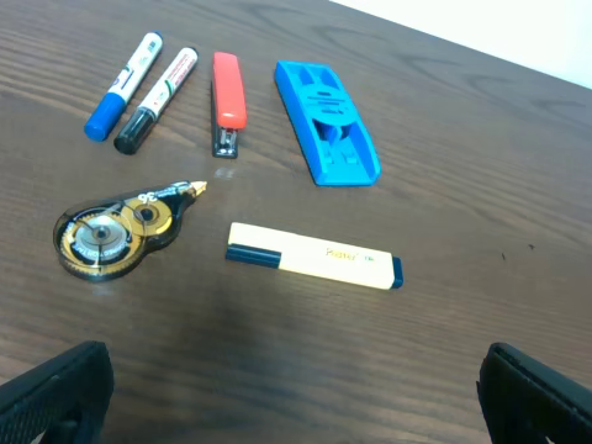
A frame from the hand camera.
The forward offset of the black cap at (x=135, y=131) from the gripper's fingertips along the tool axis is 205 mm.
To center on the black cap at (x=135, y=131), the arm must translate left.
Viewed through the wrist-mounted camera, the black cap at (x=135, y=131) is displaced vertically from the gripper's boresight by 7 mm up.
